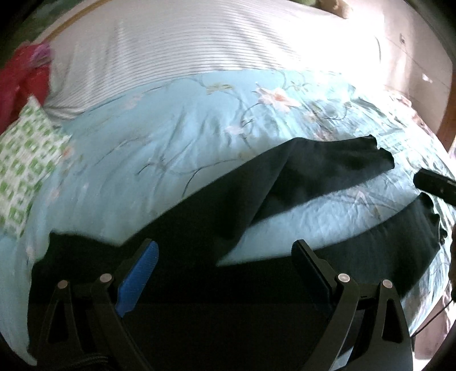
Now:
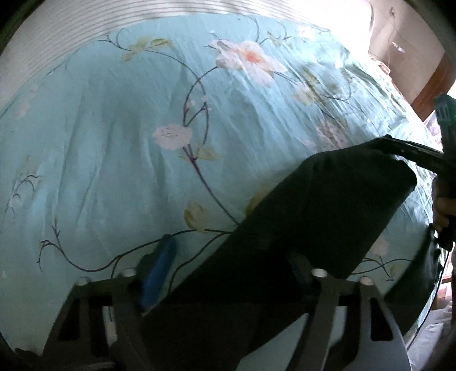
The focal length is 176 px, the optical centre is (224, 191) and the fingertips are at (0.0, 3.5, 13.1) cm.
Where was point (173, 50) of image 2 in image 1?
[234, 92]
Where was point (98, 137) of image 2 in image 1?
[195, 125]
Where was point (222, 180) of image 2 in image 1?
[257, 145]
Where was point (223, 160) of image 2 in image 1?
[258, 139]
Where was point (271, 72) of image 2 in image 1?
[289, 106]
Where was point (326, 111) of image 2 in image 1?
[322, 125]
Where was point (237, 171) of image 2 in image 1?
[263, 143]
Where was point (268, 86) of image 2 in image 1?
[287, 113]
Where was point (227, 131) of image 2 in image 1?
[261, 130]
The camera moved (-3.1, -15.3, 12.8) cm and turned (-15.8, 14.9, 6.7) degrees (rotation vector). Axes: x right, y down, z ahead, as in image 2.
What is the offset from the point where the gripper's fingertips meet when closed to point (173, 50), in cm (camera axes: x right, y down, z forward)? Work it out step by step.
Match in image 1: (234, 92)
Lens distortion: too large to triangulate
Depth by eye ≈ 18.9 cm
Right of the camera ≈ -7.5 cm
Down from the camera ≈ -20.7 cm
Offset = (right, down, depth) - fingertips = (-7.5, -20.7, 18.9) - (0.0, 3.5, 13.1) = (-7.5, -24.2, 5.8) cm
Between the fingers? no
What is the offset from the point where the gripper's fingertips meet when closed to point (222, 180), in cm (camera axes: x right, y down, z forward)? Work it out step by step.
Match in image 1: (257, 145)
Lens distortion: small
Without the rotation = (257, 145) rotated by (15.8, -14.9, -6.7) degrees = (203, 87)
Shift in y = 87 - 180 = -93 px
Pixels from centre = 87 - 191 = -104 px
Depth = (focal length * move down - pixels from centre * move ahead) / shift = (176 * (-15.3) - (-104) * 12.8) / (-93) = (-2692.8 - (-1331.2)) / (-93) = -1361.6 / (-93) = 14.6 cm
Right of the camera = (x - centre x) * depth / focal length = (222 - 224) * 14.6 / 176 = -0.2 cm
Down from the camera = (y - centre y) * depth / focal length = (180 - 191) * 14.6 / 176 = -0.9 cm
Offset = (right, down, depth) - fingertips = (-0.2, -0.9, 14.6) - (0.0, 3.5, 13.1) = (-0.2, -4.4, 1.5) cm
Between the fingers? no
